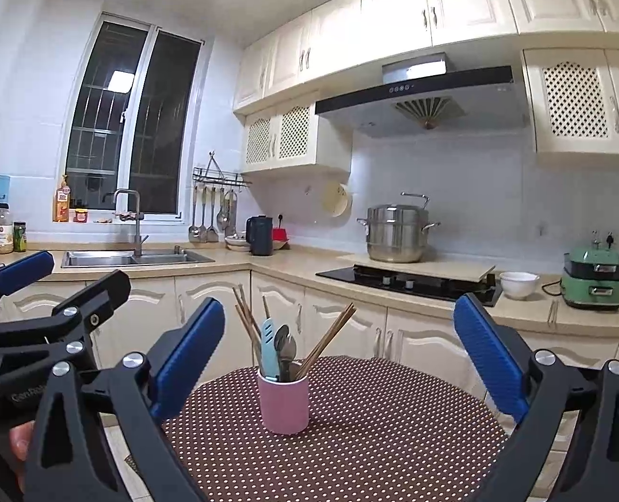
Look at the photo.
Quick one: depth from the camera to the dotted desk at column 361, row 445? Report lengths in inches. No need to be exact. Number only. 15
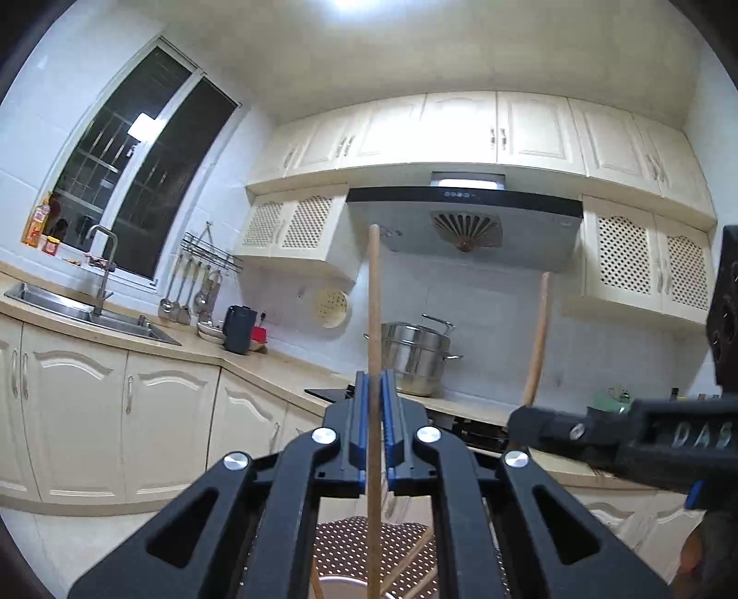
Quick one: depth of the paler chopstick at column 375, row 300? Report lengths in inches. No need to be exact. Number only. 6
